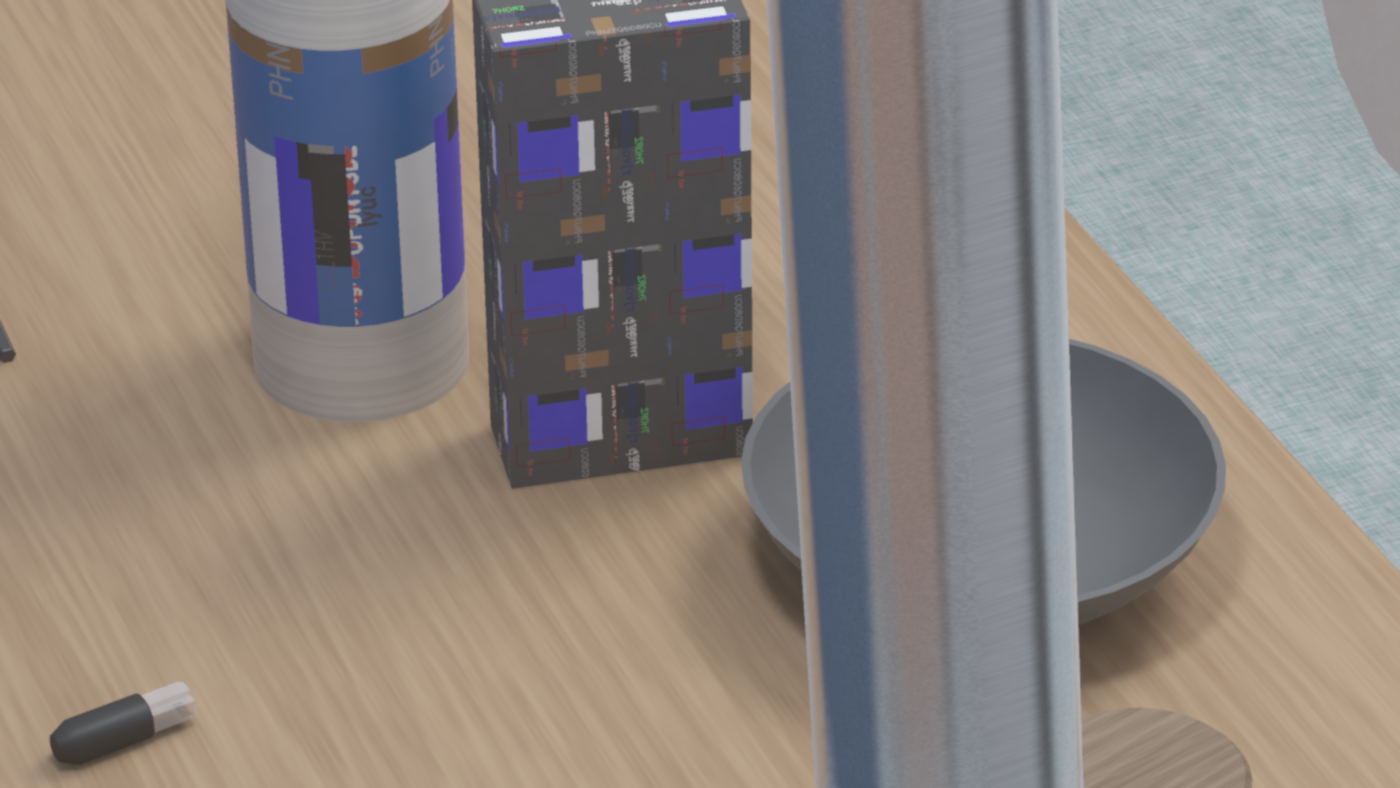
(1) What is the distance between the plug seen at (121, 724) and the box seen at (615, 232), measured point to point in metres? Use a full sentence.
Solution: A string stretched from the plug seen at (121, 724) to the box seen at (615, 232) would measure 0.2 m.
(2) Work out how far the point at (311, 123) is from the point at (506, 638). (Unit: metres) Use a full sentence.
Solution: distance from the point at (311, 123) to the point at (506, 638) is roughly 0.2 m
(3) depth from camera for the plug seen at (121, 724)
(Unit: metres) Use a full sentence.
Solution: By my estimate, the plug seen at (121, 724) is 1.5 m from the camera.
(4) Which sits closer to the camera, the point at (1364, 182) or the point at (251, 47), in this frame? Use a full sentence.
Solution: The nearer to the camera, of the point at (1364, 182) and the point at (251, 47), is the point at (251, 47).
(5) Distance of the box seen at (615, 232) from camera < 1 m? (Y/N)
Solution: N
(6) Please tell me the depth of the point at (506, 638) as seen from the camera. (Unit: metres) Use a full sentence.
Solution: The distance between the lens and the point at (506, 638) is 1.6 m.
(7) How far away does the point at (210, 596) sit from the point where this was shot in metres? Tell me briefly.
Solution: The point at (210, 596) is at a depth of 1.6 m.
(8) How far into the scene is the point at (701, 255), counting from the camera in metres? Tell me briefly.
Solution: The point at (701, 255) sits 1.6 m from the camera.
